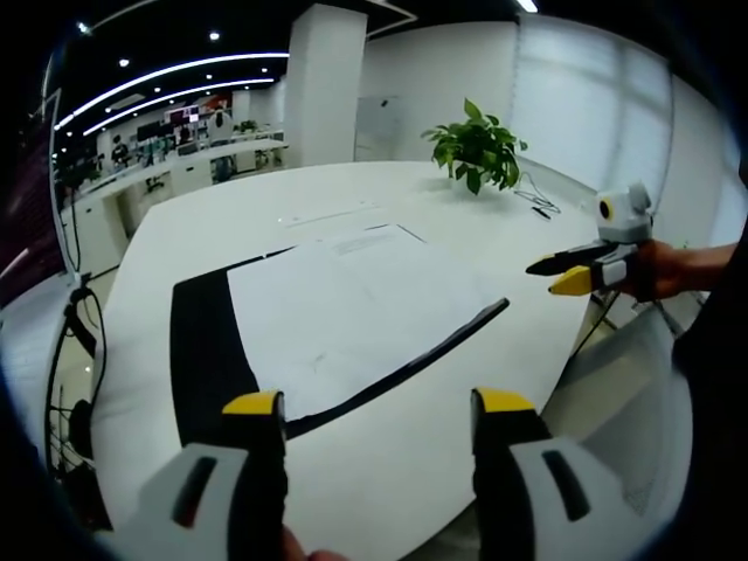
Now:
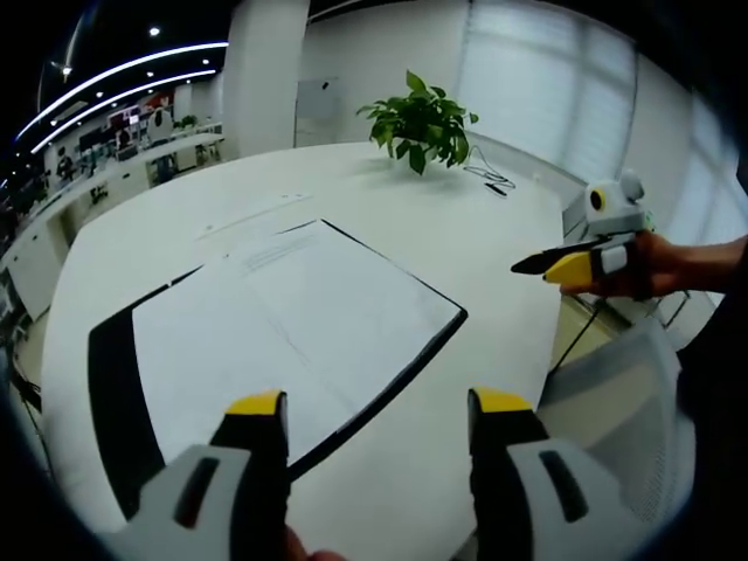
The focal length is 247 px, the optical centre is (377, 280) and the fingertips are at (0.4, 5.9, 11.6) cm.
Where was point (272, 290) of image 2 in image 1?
[363, 269]
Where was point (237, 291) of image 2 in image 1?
[332, 267]
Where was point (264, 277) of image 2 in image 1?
[356, 261]
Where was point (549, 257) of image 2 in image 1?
[561, 260]
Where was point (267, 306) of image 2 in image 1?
[359, 280]
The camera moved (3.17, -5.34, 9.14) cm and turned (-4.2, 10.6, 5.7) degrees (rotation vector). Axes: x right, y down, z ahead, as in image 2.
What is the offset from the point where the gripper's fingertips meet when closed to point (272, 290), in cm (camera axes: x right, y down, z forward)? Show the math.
In image 1: (363, 269)
Lens distortion: too large to triangulate
Depth ≈ 28.8 cm
Right of the camera ≈ -13.0 cm
Down from the camera ≈ 1.2 cm
Offset = (right, down, depth) - fingertips = (-13.0, 1.2, 28.8) - (0.4, 5.9, 11.6) = (-13.4, -4.7, 17.2) cm
Is that point where the fingertips would close? no
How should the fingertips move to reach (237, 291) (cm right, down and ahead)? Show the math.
In image 1: (332, 267)
Lens distortion: too large to triangulate
Depth ≈ 28.0 cm
Right of the camera ≈ -17.9 cm
Down from the camera ≈ 1.4 cm
Offset = (right, down, depth) - fingertips = (-17.9, 1.4, 28.0) - (0.4, 5.9, 11.6) = (-18.3, -4.5, 16.4) cm
Is that point where the fingertips would close? no
